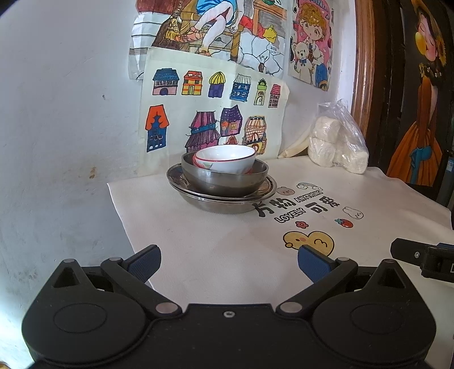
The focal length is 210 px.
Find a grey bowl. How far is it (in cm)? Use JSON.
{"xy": [226, 185], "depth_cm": 26.8}
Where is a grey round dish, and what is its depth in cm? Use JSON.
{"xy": [220, 206], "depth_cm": 27.5}
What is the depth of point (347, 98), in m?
0.66
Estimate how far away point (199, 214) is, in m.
0.28
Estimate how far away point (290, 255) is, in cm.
22.4
